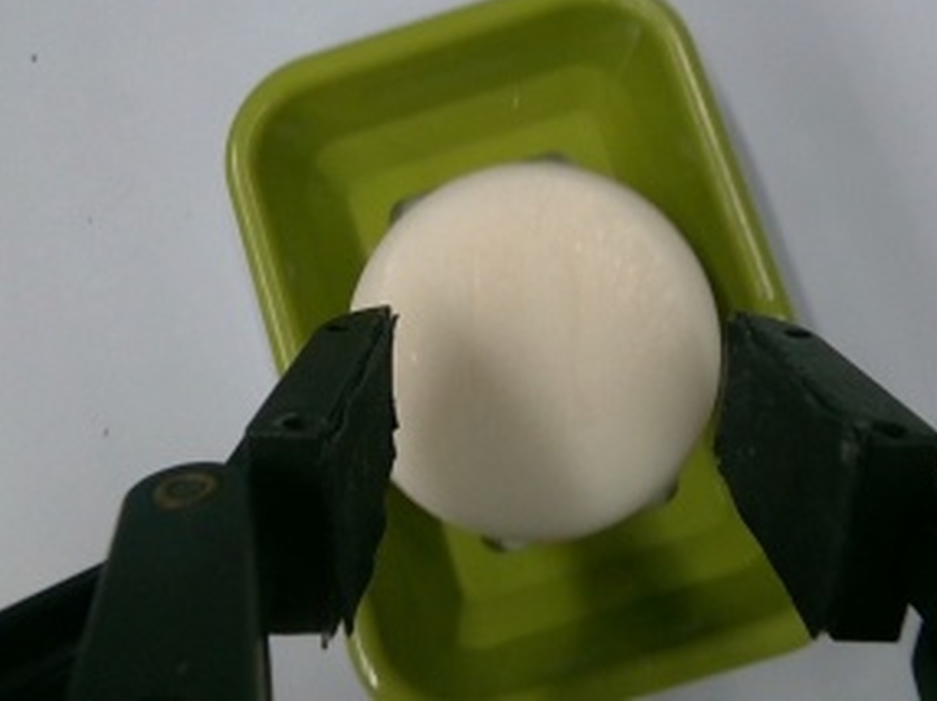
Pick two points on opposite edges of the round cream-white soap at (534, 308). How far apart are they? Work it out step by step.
Physical size ≈ 6.3 cm
Edge pixels: (501, 165), (586, 535)
Size in pixels = √((586 - 501)² + (535 - 165)²) = 380 px
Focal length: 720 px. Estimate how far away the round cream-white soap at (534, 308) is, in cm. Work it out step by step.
Depth = focal length · physical size / size in pixels = 720 · 6.3 / 380 = 11.9 cm
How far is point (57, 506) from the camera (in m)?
0.166
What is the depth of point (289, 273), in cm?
13.5
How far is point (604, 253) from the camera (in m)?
0.118
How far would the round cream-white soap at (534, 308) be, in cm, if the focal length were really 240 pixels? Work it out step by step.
Depth = focal length · physical size / size in pixels = 240 · 6.3 / 380 = 4.0 cm
